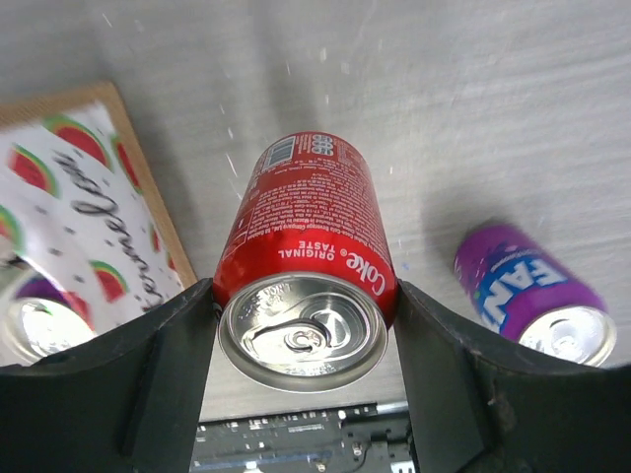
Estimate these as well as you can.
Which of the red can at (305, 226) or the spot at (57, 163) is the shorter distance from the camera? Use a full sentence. Of the red can at (305, 226) and the spot at (57, 163), the one in front from the camera's view is the red can at (305, 226).
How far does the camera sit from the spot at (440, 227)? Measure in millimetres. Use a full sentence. Measured from the camera, the spot at (440, 227) is 316 millimetres away.
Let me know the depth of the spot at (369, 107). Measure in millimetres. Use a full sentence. The depth of the spot at (369, 107) is 278 millimetres.
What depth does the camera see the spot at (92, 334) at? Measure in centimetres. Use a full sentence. Seen from the camera, the spot at (92, 334) lies at a depth of 18.7 centimetres.
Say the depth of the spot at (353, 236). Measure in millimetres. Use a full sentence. The spot at (353, 236) sits 122 millimetres from the camera.
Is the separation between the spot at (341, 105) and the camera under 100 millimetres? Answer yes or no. no
